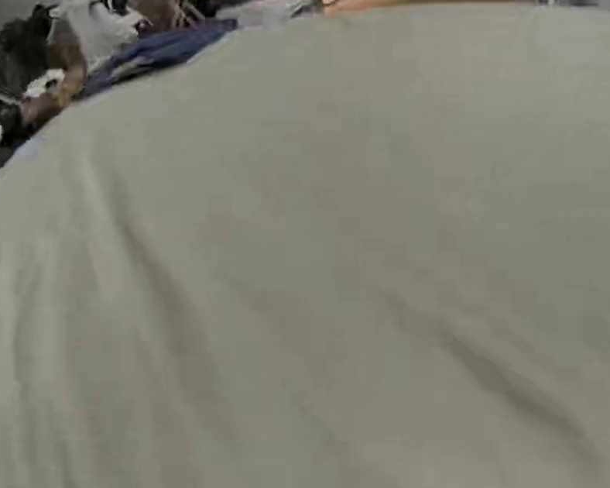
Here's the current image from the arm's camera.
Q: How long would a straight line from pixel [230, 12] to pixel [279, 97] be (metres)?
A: Approximately 3.422 metres
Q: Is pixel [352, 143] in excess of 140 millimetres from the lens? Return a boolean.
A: True
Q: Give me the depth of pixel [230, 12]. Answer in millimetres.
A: Approximately 3329 millimetres
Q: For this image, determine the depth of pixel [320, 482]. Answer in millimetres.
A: Approximately 141 millimetres
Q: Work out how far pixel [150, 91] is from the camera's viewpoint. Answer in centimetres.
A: Approximately 62.5 centimetres
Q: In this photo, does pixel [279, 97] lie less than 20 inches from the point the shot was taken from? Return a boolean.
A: True
